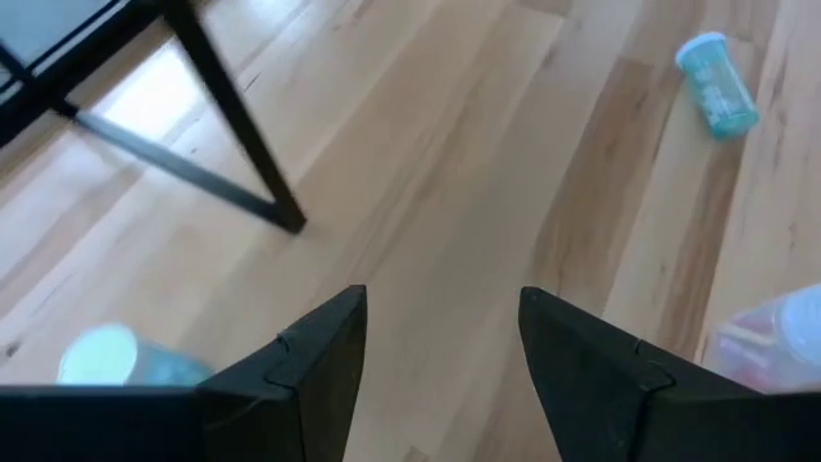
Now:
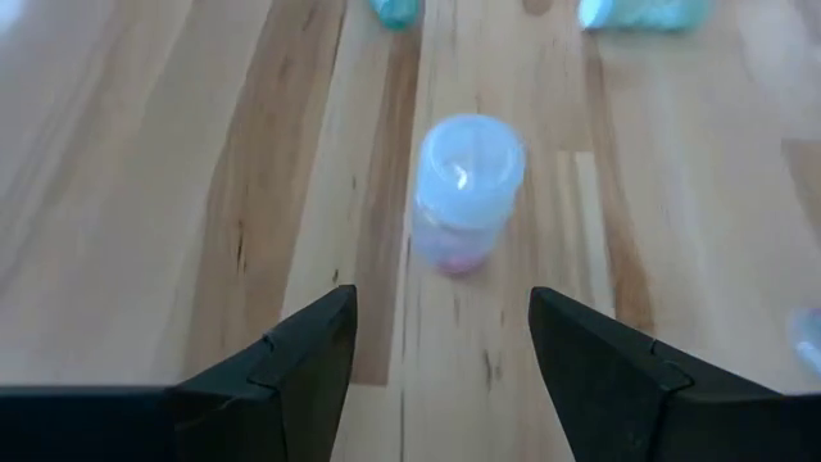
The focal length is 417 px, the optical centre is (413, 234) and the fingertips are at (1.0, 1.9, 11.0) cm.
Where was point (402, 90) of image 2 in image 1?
[717, 198]
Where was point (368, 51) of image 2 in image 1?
[688, 155]
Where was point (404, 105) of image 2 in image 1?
[718, 213]
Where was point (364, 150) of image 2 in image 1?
[675, 242]
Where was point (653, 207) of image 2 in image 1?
out of view
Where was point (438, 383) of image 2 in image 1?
out of view
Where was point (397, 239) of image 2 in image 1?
[695, 334]
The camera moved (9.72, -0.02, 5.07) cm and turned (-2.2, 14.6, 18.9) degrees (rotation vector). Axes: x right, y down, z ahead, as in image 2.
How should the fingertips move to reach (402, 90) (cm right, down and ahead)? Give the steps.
Same point in image 1: (717, 198)
Lens distortion: small
Without the rotation = (717, 198) rotated by (2.2, -14.6, -18.9) degrees = (555, 119)
Disparity in x = 555 - 402 = 153 px
Pixels from centre = 555 - 413 = 142 px
Depth = (focal length * move right - pixels from centre * move ahead) / disparity = (417 * 9.72 - 142 * 5.07) / 153 = (4053.24 - 719.94) / 153 = 3333.3 / 153 = 21.8 cm
Right of the camera = (x - centre x) * depth / focal length = (402 - 413) * 21.8 / 417 = -0.6 cm
Down from the camera = (y - centre y) * depth / focal length = (90 - 234) * 21.8 / 417 = -7.5 cm
From the fingertips = (right, down, depth) - fingertips = (-0.6, -7.5, 21.8) - (1.0, 1.9, 11.0) = (-1.6, -9.4, 10.8) cm
Between the fingers? no
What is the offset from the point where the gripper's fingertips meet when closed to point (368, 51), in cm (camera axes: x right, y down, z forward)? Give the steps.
Same point in image 1: (688, 155)
Lens distortion: small
Without the rotation = (688, 155) rotated by (2.2, -14.6, -18.9) degrees = (522, 88)
Disparity in x = 522 - 368 = 154 px
Pixels from centre = 522 - 413 = 109 px
Depth = (focal length * move right - pixels from centre * move ahead) / disparity = (417 * 9.72 - 109 * 5.07) / 154 = (4053.24 - 552.63) / 154 = 3500.61 / 154 = 22.7 cm
Right of the camera = (x - centre x) * depth / focal length = (368 - 413) * 22.7 / 417 = -2.4 cm
Down from the camera = (y - centre y) * depth / focal length = (51 - 234) * 22.7 / 417 = -10.0 cm
From the fingertips = (right, down, depth) - fingertips = (-2.4, -10.0, 22.7) - (1.0, 1.9, 11.0) = (-3.4, -11.9, 11.7) cm
Between the fingers? no
